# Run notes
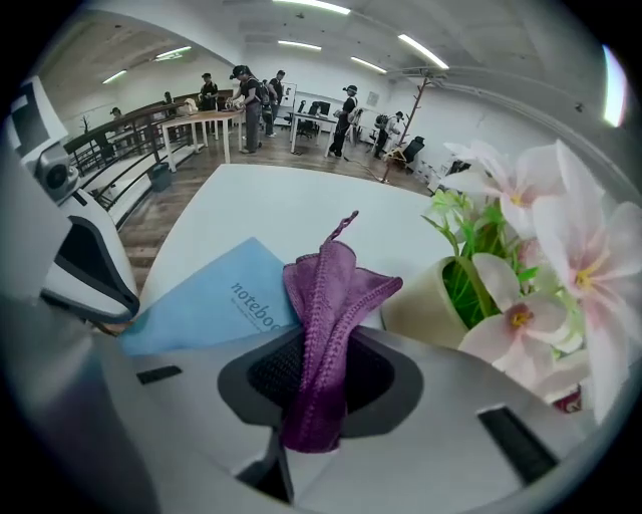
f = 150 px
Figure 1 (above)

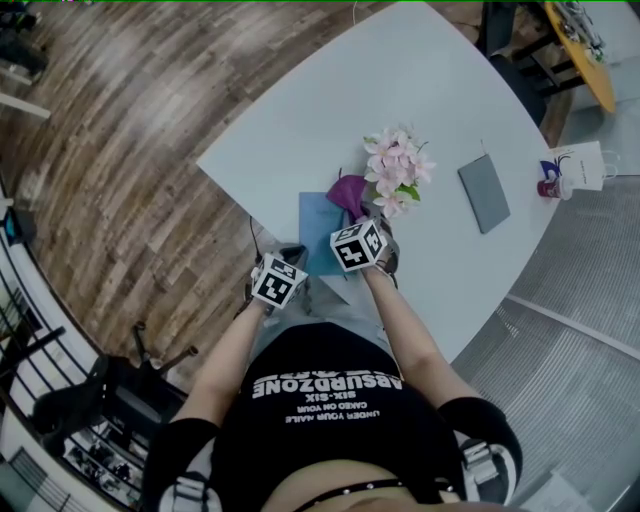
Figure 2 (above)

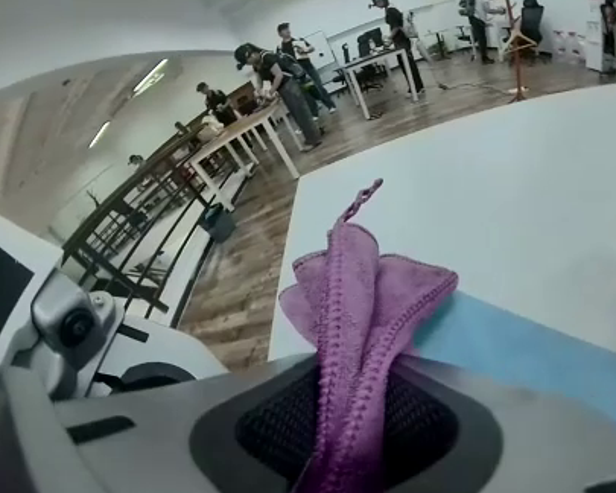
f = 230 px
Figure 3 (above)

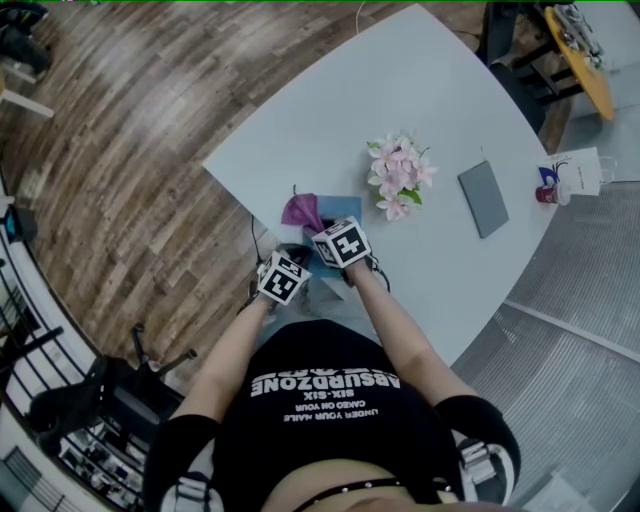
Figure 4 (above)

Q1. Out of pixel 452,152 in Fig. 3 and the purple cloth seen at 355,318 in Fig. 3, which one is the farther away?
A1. pixel 452,152 in Fig. 3

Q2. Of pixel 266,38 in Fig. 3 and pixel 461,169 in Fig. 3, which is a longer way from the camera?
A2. pixel 266,38 in Fig. 3

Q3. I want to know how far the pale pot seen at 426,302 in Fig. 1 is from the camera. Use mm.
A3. 108

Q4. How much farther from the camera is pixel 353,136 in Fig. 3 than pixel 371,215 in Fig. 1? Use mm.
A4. 2392

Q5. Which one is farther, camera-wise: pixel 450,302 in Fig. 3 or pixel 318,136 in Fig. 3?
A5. pixel 318,136 in Fig. 3

